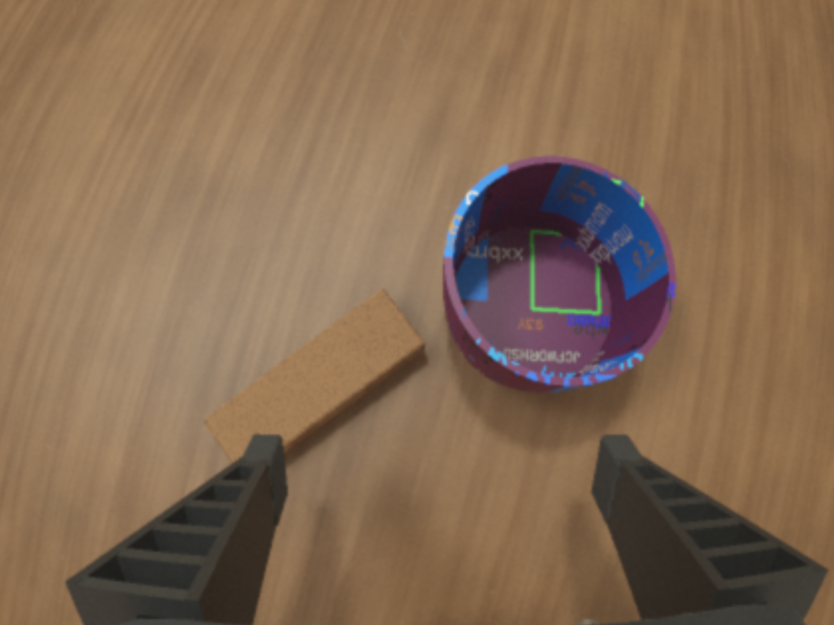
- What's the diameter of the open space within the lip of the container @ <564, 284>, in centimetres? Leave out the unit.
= 6.6
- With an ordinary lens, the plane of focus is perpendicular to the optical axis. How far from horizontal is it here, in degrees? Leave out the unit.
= 13
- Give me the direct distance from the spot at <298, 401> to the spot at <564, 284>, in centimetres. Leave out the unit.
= 10.7
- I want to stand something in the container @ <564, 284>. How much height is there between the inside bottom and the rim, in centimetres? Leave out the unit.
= 4.9
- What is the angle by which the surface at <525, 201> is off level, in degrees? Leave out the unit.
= 87
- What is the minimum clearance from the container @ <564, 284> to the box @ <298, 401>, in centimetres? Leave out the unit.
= 1.0
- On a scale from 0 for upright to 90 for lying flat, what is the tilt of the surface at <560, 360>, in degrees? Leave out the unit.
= 90
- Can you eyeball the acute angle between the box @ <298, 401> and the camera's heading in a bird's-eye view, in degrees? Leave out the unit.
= 52
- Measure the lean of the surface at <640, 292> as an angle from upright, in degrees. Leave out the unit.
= 3
